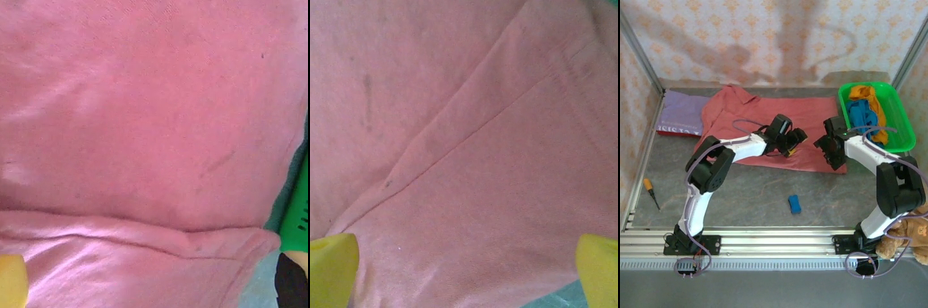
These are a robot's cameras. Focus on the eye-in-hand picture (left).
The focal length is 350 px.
The straight-line distance between the gripper tips and the pink cloth seen at (133, 104) is 59 millimeters.
